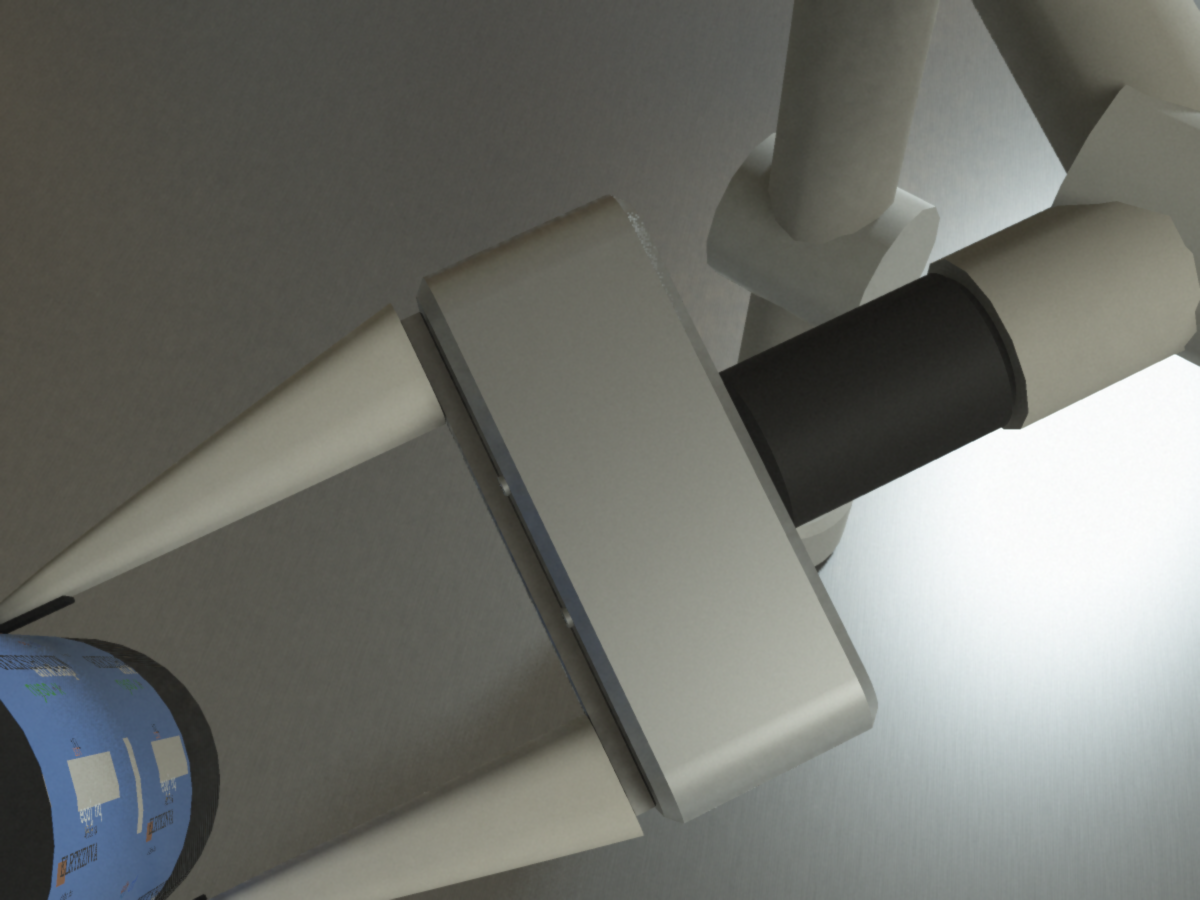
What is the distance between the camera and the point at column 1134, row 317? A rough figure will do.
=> Approx. 37 cm
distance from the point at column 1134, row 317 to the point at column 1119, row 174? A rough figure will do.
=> Approx. 4 cm
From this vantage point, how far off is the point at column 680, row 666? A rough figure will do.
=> Approx. 35 cm
